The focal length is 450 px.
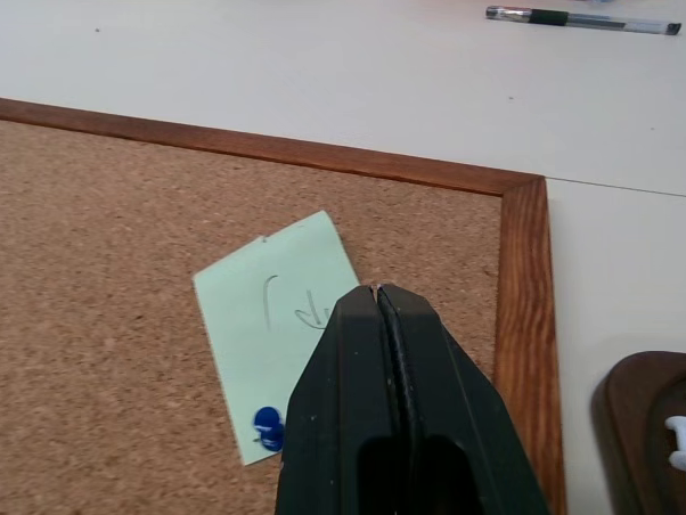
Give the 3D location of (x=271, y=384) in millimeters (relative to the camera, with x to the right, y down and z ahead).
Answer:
(-20, 37, 128)

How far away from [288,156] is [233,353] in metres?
0.106

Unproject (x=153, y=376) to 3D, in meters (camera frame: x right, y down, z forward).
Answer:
(-0.056, 0.035, 0.129)

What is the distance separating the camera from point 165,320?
144 mm

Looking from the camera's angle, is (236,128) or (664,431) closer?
(664,431)

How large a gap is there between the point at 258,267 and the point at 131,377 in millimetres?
53

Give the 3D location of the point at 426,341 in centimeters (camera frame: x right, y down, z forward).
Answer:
(1.4, 1.4, 7.4)

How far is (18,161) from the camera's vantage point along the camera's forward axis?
0.686ft

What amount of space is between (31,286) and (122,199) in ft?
0.169

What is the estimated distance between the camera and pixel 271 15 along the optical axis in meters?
0.384

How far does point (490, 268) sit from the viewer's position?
16.1 cm

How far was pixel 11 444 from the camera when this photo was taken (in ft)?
0.377

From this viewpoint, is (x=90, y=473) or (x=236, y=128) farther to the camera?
(x=236, y=128)

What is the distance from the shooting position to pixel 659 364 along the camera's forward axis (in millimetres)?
133

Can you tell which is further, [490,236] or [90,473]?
[490,236]

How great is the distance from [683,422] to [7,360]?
0.193 metres

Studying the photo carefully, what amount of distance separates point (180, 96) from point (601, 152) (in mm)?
244

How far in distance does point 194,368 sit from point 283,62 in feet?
0.816

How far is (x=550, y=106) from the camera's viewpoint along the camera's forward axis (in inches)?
10.64

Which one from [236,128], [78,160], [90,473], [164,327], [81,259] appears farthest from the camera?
[236,128]

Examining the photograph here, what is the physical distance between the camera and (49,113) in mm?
239

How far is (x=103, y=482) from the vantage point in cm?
10.9

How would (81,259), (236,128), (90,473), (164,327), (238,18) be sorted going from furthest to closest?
1. (238,18)
2. (236,128)
3. (81,259)
4. (164,327)
5. (90,473)
